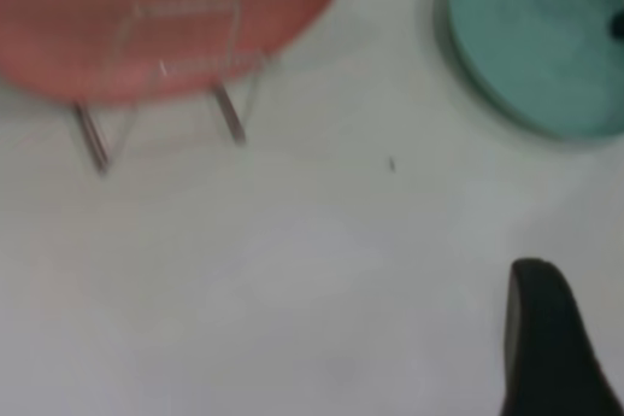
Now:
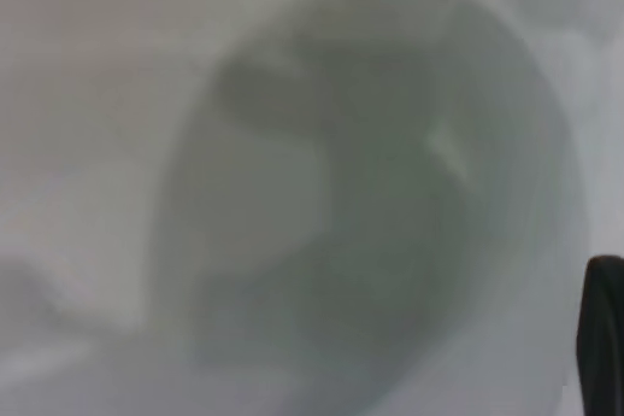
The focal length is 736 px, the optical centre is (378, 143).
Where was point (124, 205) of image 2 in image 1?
[198, 274]
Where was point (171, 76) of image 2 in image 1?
[227, 213]
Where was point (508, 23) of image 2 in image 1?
[438, 194]
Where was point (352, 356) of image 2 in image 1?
[318, 373]
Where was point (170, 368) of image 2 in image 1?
[213, 358]
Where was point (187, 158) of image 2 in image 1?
[232, 254]
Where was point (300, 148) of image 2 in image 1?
[295, 255]
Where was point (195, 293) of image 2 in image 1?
[229, 323]
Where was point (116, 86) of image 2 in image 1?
[200, 217]
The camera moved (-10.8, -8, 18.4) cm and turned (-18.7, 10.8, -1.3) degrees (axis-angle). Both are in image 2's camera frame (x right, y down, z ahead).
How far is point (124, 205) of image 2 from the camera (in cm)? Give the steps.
Match in image 1: (198, 274)
Lens distortion: small
With the camera's turn undone = (198, 274) rotated by (18.7, -10.8, 1.3) degrees = (41, 25)
Shift in y = 25 − 205 = -180 px
Pixels from centre = 25 − 143 = -118 px
Depth = (focal length × move down − pixels from centre × move ahead) / shift = (736 × (-8) − (-118) × 18.4) / (-180) = (-5888 − (-2171.2)) / (-180) = -3716.8 / (-180) = 20.6 cm
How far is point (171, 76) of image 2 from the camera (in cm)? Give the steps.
Match in image 1: (227, 213)
Lens distortion: small
With the camera's turn undone = (227, 213) rotated by (18.7, -10.8, 1.3) degrees = (69, -40)
Shift in y = -40 − 76 = -116 px
Pixels from centre = -40 − 143 = -183 px
Depth = (focal length × move down − pixels from centre × move ahead) / shift = (736 × (-8) − (-183) × 18.4) / (-116) = (-5888 − (-3367.2)) / (-116) = -2520.8 / (-116) = 21.7 cm
